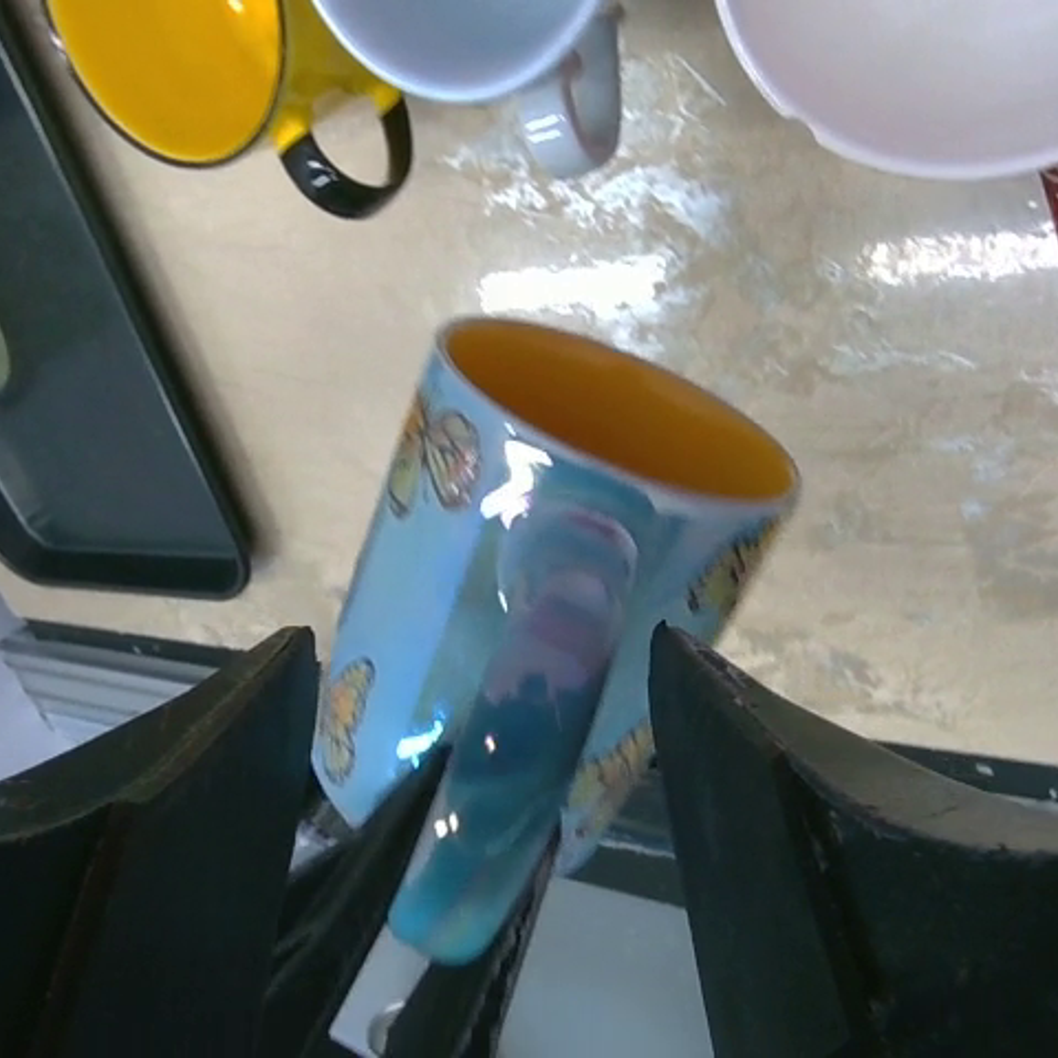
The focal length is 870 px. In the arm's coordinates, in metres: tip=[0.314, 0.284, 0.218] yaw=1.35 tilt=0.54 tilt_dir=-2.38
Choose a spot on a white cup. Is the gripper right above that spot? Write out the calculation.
White cup: at (547, 54)
Going straight down, the gripper lands at: (493, 629)
Gap right in the picture ≈ -0.036 m, after correcting for the viewing angle (in raw pixels, the point is right of the landing spot)
Gap up in the picture ≈ 0.081 m
Picture right, in the arm's axes = (cos(yaw), sin(yaw)) = (cos(1.35), sin(1.35)) = (0.219, 0.976)
Picture up, in the arm's axes = (-sin(yaw), cos(yaw)) = (-0.976, 0.219)
Move = gap right × picture right + gap up × picture up = -0.036 × (0.219, 0.976) + 0.081 × (-0.976, 0.219) = (-0.087, -0.017) m
New position = tip + move = (0.314, 0.284) + (-0.087, -0.017) = (0.227, 0.267) m
Length of the move = √((-0.087)² + (-0.017)²) = 0.089 m
Lined up (within 0.02 m)? 0.089 ≥ 0.02, so no
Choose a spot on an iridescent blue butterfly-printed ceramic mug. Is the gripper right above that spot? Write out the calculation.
Iridescent blue butterfly-printed ceramic mug: at (576, 501)
Going straight down, the gripper lands at: (493, 629)
Gap right in the picture ≈ 0.009 m
Gap up in the picture ≈ 0.021 m
Picture right, in the arm's axes = (cos(yaw), sin(yaw)) = (cos(1.35), sin(1.35)) = (0.219, 0.976)
Picture up, in the arm's axes = (-sin(yaw), cos(yaw)) = (-0.976, 0.219)
Move = gap right × picture right + gap up × picture up = 0.009 × (0.219, 0.976) + 0.021 × (-0.976, 0.219) = (-0.019, 0.013) m
New position = tip + move = (0.314, 0.284) + (-0.019, 0.013) = (0.295, 0.297) m
Length of the move = √((-0.019)² + 0.013²) = 0.023 m
Lined up (within 0.02 m)? 0.023 ≥ 0.02, so no
